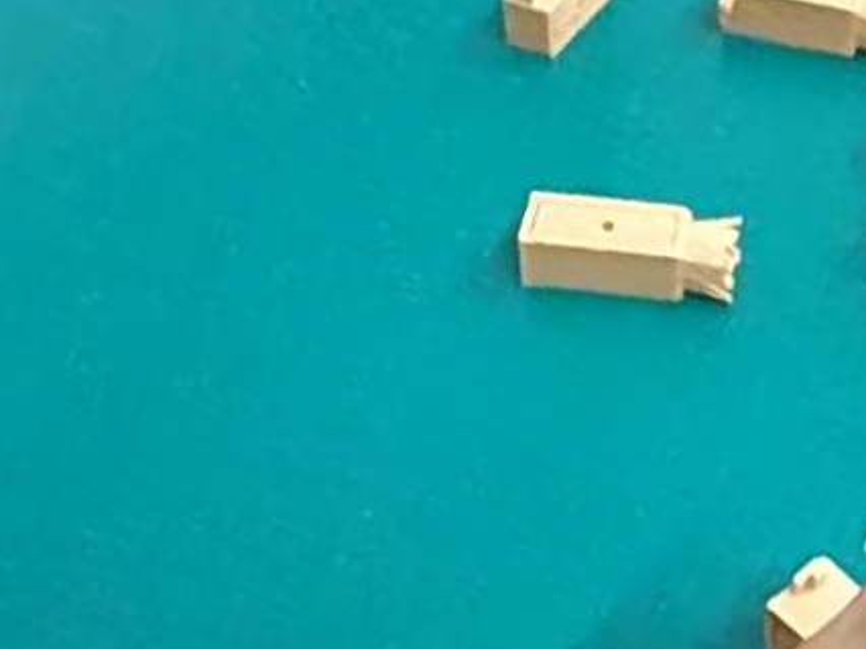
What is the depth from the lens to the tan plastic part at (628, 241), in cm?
40.9
